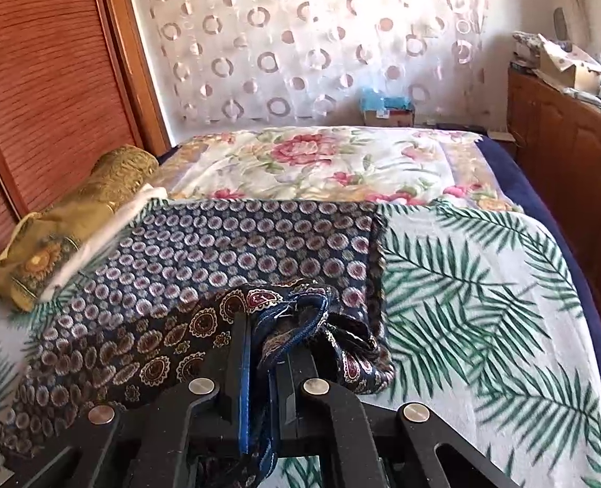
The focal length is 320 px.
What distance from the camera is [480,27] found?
1365 millimetres

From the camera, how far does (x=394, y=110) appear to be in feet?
5.424

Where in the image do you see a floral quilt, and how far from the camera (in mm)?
(310, 167), 1113 mm

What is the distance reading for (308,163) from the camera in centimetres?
114.1

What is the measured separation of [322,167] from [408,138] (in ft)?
1.415

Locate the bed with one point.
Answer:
[495,303]

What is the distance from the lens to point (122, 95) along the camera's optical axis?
109.0 centimetres

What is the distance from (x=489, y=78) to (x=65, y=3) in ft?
7.100

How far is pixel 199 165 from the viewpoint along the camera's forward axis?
1199 millimetres

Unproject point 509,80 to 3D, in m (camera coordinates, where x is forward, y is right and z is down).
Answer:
(1.504, 1.325, -0.977)

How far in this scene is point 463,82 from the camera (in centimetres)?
160.3

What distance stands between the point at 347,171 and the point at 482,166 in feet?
1.643

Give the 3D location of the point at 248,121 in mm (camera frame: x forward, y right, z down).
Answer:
(2041, -333, -815)

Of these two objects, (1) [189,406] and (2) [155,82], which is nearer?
(1) [189,406]

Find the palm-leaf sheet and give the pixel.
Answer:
[468,354]

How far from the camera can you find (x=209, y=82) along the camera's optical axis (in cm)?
190.1

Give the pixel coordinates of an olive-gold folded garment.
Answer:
(75, 224)

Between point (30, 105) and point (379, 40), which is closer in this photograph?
point (30, 105)

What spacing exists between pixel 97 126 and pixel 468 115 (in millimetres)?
1981

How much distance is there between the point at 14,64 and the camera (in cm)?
57.0

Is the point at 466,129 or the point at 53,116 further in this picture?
the point at 466,129
